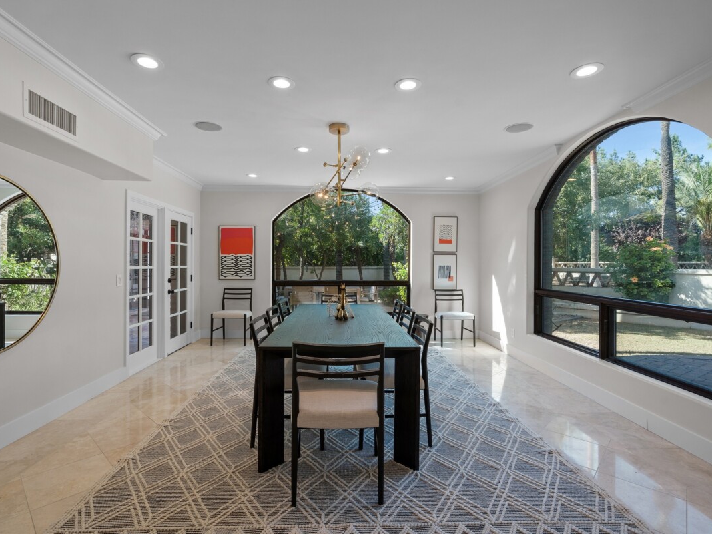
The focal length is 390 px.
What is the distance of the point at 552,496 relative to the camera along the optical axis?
6.80ft

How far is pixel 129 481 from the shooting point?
2164 mm

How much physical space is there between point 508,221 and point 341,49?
3.70 meters

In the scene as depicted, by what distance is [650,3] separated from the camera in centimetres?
184

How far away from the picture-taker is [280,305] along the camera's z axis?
4.03 metres

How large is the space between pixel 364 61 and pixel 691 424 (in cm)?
314

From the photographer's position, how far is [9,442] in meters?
2.57

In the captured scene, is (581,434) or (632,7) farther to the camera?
(581,434)

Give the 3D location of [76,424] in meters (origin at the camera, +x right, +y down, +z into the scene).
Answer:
(-2.12, 1.19, 2.89)

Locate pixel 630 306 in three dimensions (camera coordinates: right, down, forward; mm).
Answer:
(2250, 326, 3213)

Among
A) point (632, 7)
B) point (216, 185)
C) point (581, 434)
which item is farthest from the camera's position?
point (216, 185)

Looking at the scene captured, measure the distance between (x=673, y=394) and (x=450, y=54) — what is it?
2718mm

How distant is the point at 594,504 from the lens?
1998 millimetres

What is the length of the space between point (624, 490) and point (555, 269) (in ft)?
8.51

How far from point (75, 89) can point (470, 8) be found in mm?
2508

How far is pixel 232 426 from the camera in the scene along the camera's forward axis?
2.89 metres

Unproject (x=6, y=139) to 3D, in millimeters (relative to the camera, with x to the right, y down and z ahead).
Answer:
(-2223, -807, 2423)

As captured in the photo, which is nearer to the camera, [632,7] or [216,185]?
[632,7]

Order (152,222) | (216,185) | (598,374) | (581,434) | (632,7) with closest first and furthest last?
(632,7)
(581,434)
(598,374)
(152,222)
(216,185)

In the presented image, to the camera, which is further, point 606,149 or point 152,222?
point 152,222

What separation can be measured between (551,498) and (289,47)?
9.35ft

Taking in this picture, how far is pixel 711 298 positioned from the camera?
8.50ft

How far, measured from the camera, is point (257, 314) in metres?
6.04
